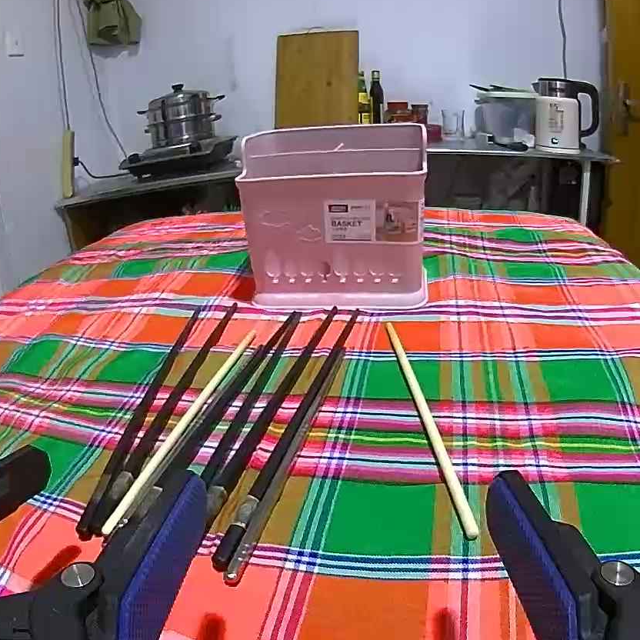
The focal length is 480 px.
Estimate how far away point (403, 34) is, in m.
1.454
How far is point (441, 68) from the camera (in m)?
1.507
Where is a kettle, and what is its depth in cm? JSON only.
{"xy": [557, 123], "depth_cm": 118.6}
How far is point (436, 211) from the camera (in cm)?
66.5
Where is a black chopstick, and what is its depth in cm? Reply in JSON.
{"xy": [91, 519], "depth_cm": 19.4}
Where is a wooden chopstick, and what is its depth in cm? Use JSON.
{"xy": [407, 370], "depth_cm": 28.9}
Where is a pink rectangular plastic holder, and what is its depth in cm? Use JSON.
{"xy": [330, 200], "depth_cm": 33.8}
